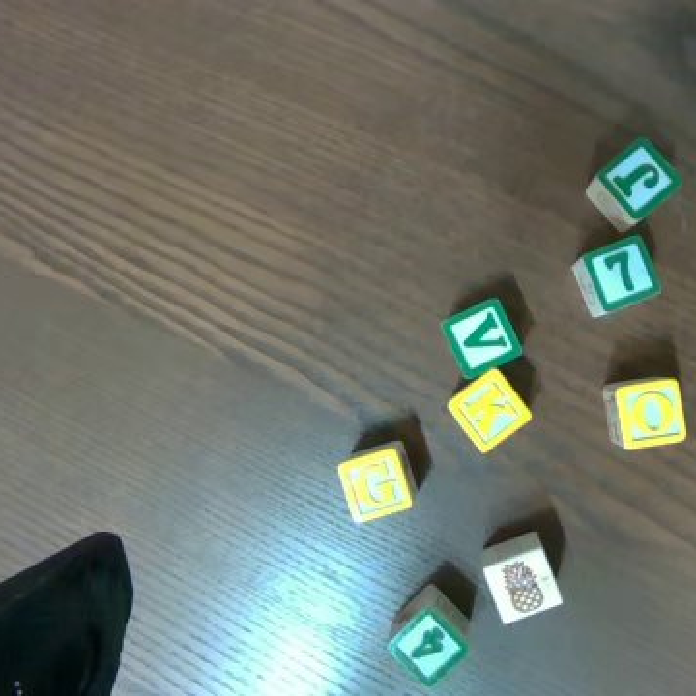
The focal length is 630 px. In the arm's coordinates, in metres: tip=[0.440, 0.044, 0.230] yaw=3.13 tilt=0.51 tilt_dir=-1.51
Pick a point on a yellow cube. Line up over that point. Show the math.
Yellow cube: pixel (488, 408)
Going straight down, the gripper lands at: (441, 435)
Gap right in the picture ≈ 0.023 m
Gap up in the picture ≈ 0.015 m
Picture right, in the arm's axes = (cos(yaw), sin(yaw)) = (cos(3.13), sin(3.13)) = (-1.000, 0.012)
Picture up, in the arm's axes = (-sin(yaw), cos(yaw)) = (-0.012, -1.000)
Move = gap right × picture right + gap up × picture up = 0.023 × (-1.000, 0.012) + 0.015 × (-0.012, -1.000) = (-0.023, -0.015) m
New position = tip + move = (0.440, 0.044) + (-0.023, -0.015) = (0.417, 0.029) m
Distance to move = √((-0.023)² + (-0.015)²) = 0.027 m
Already lined up (within 0.02 m)? 0.027 ≥ 0.02, so no
